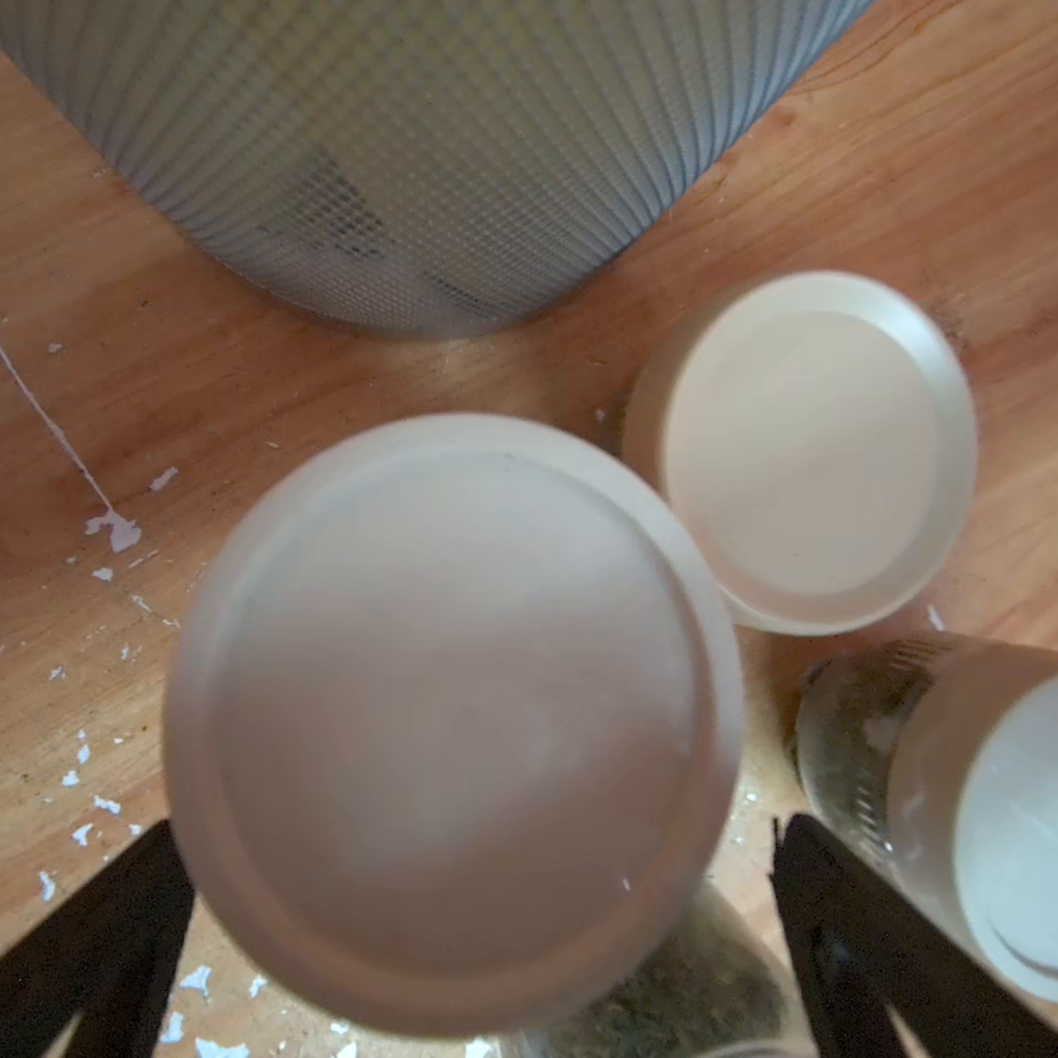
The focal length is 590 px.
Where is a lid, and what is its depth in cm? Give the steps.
Position in the image: (817, 428)
Endpoints: (737, 298), (909, 597)
Size in the image = √((909 - 737)² + (597 - 298)²) = 345 px
Physical size ≈ 7.9 cm
Distance = focal length × physical size / size in the image = 590 × 7.9 / 345 = 13.5 cm
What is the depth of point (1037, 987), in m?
0.146
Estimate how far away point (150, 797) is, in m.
0.193
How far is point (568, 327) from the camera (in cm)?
21.7
